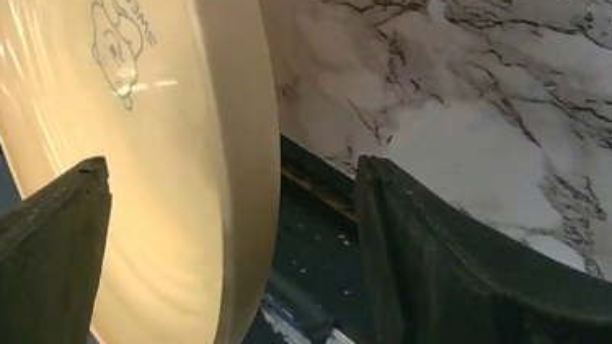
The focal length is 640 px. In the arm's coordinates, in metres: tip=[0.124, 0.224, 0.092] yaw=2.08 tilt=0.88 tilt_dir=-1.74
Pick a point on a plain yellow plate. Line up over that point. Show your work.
Plain yellow plate: at (119, 51)
Going straight down, the gripper lands at: (417, 81)
Error right in the image ≈ -0.065 m
Error up in the image ≈ 0.012 m
Image right, in the arm's axes = (cos(yaw), sin(yaw)) = (cos(2.08), sin(2.08)) = (-0.487, 0.873)
Image up, in the arm's axes = (-sin(yaw), cos(yaw)) = (-0.873, -0.487)
Move = error right × image right + error up × image up = -0.065 × (-0.487, 0.873) + 0.012 × (-0.873, -0.487) = (0.021, -0.063) m
New position = tip + move = (0.124, 0.224) + (0.021, -0.063) = (0.145, 0.161) m
Length of the move = √(0.021² + (-0.063)²) = 0.066 m
Already lined up (within 0.02 m)? 0.066 ≥ 0.02, so no
